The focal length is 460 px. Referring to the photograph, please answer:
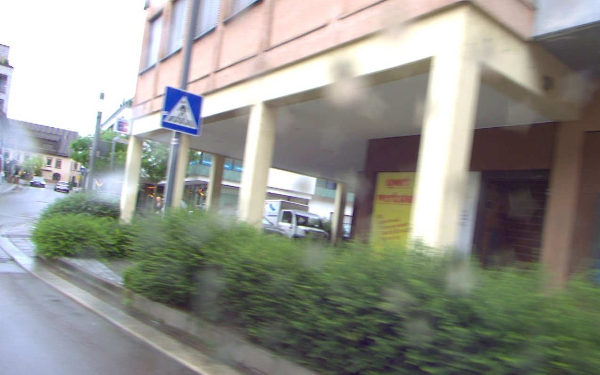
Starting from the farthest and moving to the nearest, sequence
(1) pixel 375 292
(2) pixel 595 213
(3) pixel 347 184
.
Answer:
(3) pixel 347 184, (2) pixel 595 213, (1) pixel 375 292

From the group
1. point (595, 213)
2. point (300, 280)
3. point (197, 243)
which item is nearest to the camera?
point (300, 280)

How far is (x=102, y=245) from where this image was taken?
9.34 metres

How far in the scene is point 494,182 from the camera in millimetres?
7286

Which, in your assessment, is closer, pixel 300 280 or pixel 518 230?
pixel 300 280

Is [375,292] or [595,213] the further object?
[595,213]

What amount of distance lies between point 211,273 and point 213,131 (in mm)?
6776

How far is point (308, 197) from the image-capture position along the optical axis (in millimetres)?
33625

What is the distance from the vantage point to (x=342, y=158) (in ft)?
40.9

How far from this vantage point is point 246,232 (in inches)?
218

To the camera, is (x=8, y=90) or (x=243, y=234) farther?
(x=8, y=90)

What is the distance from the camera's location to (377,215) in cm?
916

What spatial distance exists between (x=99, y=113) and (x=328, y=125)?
1049cm

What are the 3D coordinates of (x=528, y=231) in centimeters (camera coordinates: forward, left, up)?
(740, -378, -70)

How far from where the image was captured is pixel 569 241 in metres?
5.90

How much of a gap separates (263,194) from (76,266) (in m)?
3.41

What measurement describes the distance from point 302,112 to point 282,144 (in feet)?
11.9

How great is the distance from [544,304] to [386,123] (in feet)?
17.3

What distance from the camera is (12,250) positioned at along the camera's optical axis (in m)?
10.4

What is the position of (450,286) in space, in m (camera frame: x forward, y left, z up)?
(3.31, -1.11, -0.70)

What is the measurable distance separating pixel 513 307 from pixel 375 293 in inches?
44.3

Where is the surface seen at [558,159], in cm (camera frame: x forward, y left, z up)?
(622, -357, 38)

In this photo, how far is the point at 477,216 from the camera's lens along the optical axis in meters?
7.21
